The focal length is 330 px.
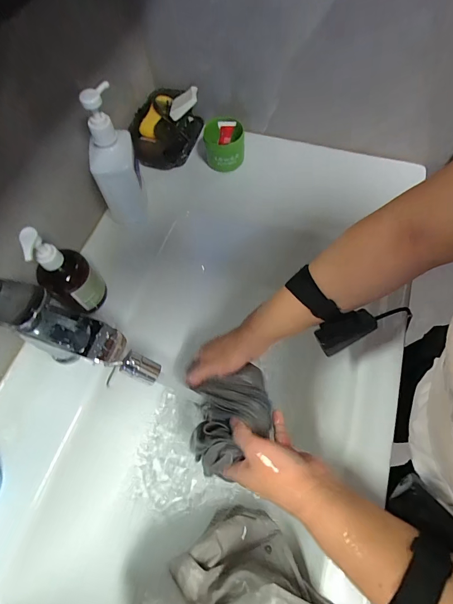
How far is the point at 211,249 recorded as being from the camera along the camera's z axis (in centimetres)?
58.1

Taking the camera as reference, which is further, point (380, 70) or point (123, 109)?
point (380, 70)

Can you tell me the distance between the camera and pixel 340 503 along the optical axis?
0.291 m

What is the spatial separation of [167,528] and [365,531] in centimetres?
30.7

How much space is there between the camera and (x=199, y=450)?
0.394 metres

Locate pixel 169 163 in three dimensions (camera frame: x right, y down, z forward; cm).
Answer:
(-10.3, -25.2, 60.1)

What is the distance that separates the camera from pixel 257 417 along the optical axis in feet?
1.262

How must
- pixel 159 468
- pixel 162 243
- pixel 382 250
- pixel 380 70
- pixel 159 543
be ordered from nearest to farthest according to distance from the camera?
pixel 382 250 → pixel 159 543 → pixel 159 468 → pixel 162 243 → pixel 380 70

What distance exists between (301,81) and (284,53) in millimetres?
103

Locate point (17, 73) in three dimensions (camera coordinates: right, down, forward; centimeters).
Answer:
(-26.7, -29.1, 42.2)

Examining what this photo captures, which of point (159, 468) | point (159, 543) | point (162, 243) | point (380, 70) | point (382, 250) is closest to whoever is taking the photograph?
point (382, 250)

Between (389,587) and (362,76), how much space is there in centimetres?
75.6

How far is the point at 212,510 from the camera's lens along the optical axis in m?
0.474

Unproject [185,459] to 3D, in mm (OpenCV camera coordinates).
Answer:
(-63, 243, 511)

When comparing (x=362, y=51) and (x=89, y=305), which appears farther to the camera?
(x=362, y=51)

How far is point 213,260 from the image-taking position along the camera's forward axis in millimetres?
592

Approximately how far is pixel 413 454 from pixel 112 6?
0.735m

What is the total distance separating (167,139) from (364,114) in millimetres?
465

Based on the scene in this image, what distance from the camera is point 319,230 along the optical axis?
55.4 cm

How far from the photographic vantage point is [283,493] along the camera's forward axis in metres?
0.304

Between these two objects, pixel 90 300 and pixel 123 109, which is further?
pixel 123 109

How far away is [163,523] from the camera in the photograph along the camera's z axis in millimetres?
469

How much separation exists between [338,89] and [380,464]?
0.661 metres
